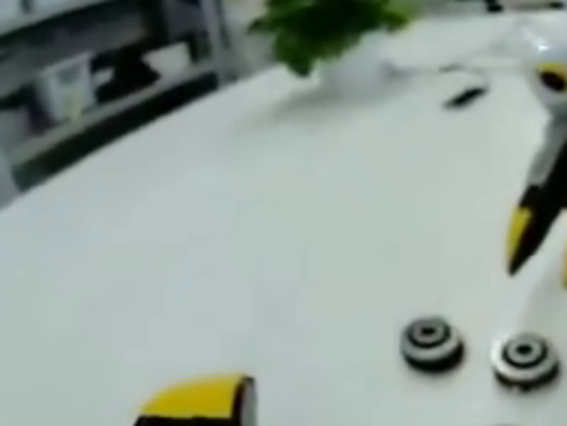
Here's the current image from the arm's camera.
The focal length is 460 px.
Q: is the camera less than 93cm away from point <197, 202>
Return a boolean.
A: True
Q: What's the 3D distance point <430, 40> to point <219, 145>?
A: Roughly 885mm
